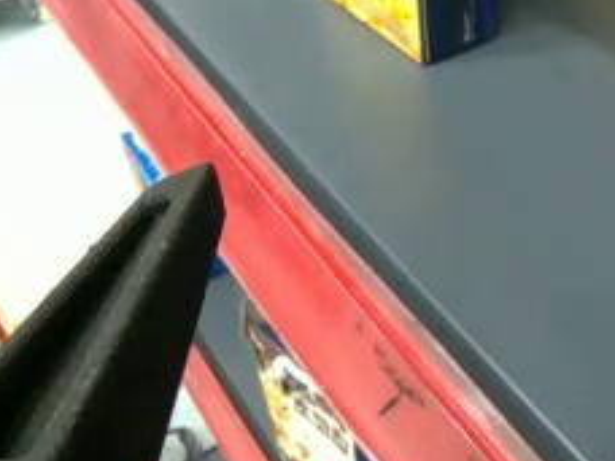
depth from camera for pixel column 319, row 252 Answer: It's 25.6 centimetres away.
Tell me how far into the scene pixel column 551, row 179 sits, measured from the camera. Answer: Approximately 25.6 centimetres.
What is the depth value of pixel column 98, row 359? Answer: Maybe 9.2 centimetres.
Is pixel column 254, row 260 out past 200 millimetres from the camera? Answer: yes
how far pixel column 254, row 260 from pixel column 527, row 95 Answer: It comes to 10.5 centimetres.
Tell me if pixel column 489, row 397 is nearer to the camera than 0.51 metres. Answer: yes
